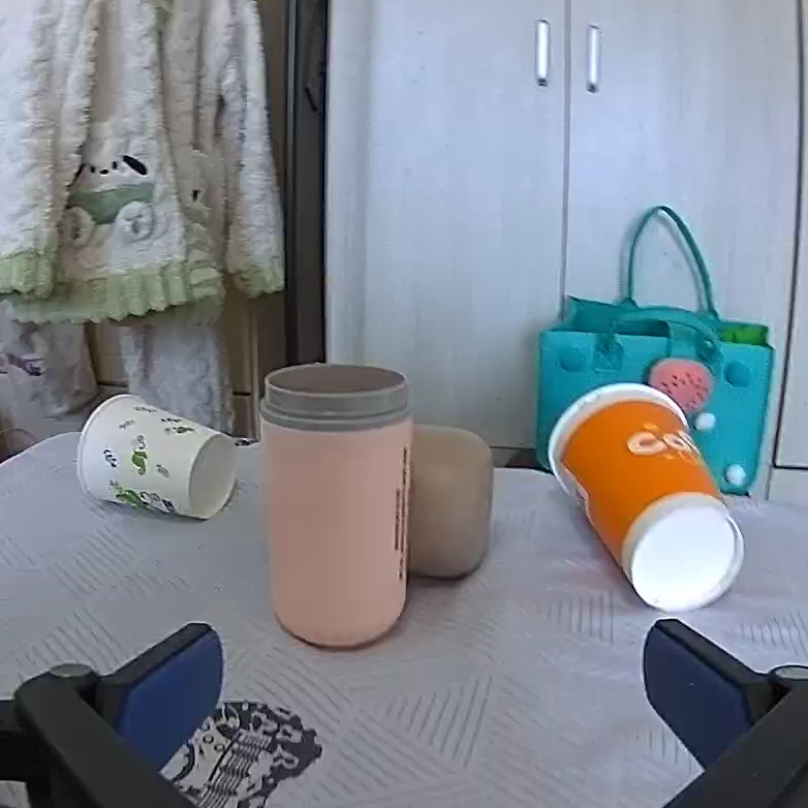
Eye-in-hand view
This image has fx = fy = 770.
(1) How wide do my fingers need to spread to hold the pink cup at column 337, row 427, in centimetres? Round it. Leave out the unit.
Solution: 6
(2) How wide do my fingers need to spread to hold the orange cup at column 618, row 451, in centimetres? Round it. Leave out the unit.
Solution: 7
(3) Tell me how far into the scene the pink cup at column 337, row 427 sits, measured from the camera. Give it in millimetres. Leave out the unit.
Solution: 286
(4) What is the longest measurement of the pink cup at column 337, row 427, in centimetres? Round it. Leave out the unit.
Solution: 12
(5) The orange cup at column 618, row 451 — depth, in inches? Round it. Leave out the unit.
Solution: 16
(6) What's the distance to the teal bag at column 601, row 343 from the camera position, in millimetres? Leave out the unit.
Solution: 900
